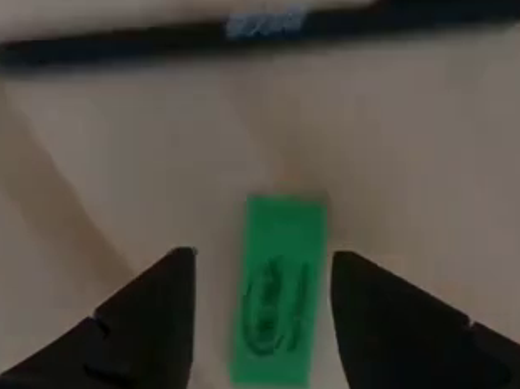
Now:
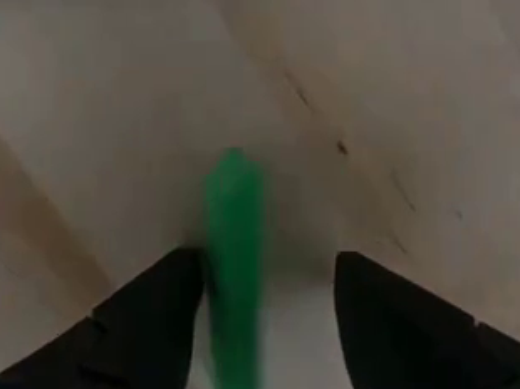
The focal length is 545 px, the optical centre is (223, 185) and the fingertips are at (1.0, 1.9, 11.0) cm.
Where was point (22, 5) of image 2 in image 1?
[94, 92]
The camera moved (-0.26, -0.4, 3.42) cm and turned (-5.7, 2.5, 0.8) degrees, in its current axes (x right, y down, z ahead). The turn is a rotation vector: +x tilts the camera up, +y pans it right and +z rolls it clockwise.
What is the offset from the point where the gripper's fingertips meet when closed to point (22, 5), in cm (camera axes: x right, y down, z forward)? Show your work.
Match in image 1: (94, 92)
Lens distortion: small
Corrected for the turn = (94, 92) rotated by (5.7, -2.5, -0.8) degrees = (64, 36)
Disparity in x = 64 − 22 = 42 px
Pixels from centre = 64 − 223 = -159 px
Depth = (focal length × move right − pixels from centre × move ahead) ÷ disparity = (545 × (-0.26) − (-159) × 3.42) ÷ 42 = (-141.7 − (-543.78)) ÷ 42 = 402.08 ÷ 42 = 9.6 cm
Right of the camera = (x − centre x) × depth ÷ focal length = (22 − 223) × 9.6 ÷ 545 = -3.5 cm
Down from the camera = (y − centre y) × depth ÷ focal length = (5 − 185) × 9.6 ÷ 545 = -3.2 cm
Offset = (right, down, depth) − fingertips = (-3.5, -3.2, 9.6) − (1.0, 1.9, 11.0) = (-4.5, -5.1, -1.4) cm
Between the fingers? no
